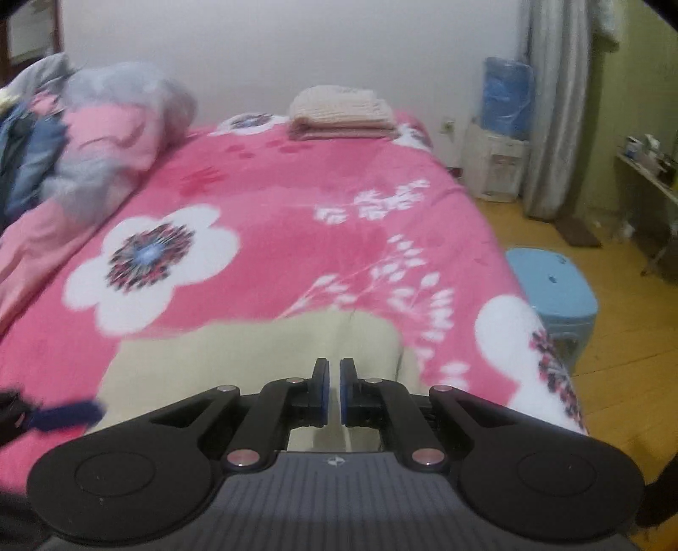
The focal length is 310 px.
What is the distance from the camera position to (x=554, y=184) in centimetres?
117.6

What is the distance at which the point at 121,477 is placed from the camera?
0.135 ft

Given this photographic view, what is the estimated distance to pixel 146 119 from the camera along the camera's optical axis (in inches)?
20.00

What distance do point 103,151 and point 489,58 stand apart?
1568 mm

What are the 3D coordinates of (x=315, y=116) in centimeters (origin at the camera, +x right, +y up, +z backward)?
(-4.2, 37.1, -60.2)

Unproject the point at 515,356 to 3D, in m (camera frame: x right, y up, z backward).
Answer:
(0.147, -0.054, -0.227)

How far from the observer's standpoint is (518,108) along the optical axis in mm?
1101

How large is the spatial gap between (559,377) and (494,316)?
84mm

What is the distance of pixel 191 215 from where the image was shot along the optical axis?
1.361ft

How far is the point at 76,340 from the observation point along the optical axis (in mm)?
254

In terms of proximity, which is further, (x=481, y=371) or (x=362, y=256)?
(x=362, y=256)

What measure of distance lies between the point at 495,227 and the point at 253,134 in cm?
109.7

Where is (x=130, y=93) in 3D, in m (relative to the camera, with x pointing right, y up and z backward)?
(-0.445, 0.429, -0.480)

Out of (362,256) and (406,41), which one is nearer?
(362,256)

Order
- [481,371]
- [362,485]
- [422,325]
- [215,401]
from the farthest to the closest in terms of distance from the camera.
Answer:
[422,325] → [481,371] → [215,401] → [362,485]

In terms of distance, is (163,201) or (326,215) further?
(163,201)

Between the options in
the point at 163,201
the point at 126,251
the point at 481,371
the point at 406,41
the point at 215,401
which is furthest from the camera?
the point at 406,41

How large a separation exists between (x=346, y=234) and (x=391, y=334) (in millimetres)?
196

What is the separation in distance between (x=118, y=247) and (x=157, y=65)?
147.7cm

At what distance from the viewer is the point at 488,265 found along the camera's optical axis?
31.3cm

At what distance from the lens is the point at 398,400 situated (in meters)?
0.083

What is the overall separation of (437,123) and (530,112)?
500mm

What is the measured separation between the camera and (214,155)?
0.603m
